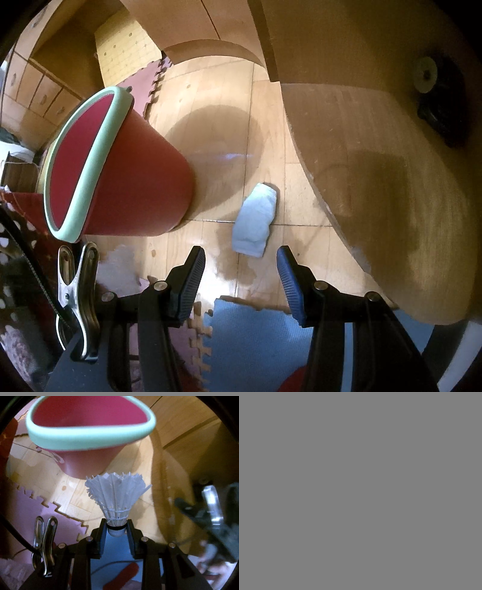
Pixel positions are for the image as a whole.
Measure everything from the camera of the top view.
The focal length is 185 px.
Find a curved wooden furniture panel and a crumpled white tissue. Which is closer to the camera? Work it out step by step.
Curved wooden furniture panel: pixel (376, 180), depth ≈ 17.9 cm
Crumpled white tissue: pixel (256, 220), depth ≈ 31.3 cm
Depths: 17.9 < 31.3
Closer: curved wooden furniture panel
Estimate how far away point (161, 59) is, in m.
0.552
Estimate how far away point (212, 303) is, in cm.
32.1
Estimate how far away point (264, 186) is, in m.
0.322
